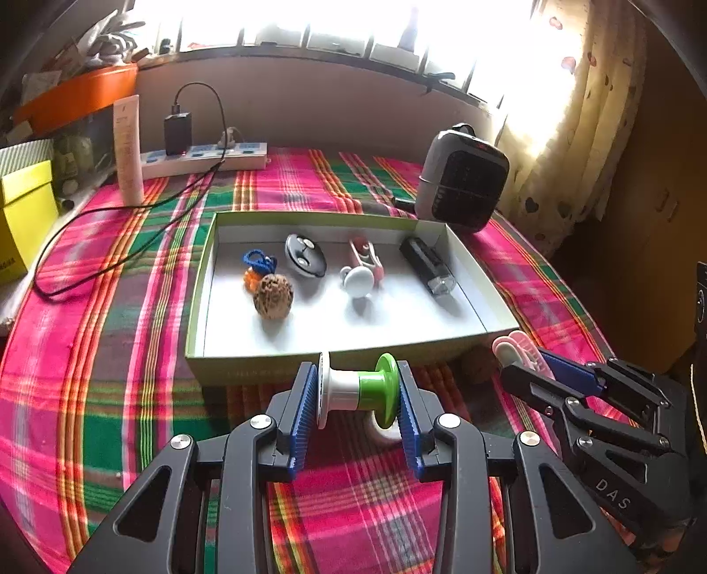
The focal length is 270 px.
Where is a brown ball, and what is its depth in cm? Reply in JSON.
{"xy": [273, 293], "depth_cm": 17.5}
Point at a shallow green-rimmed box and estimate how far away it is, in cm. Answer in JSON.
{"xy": [232, 345], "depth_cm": 16.9}
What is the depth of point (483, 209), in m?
0.33
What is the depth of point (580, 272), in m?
0.81
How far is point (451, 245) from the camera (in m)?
0.28
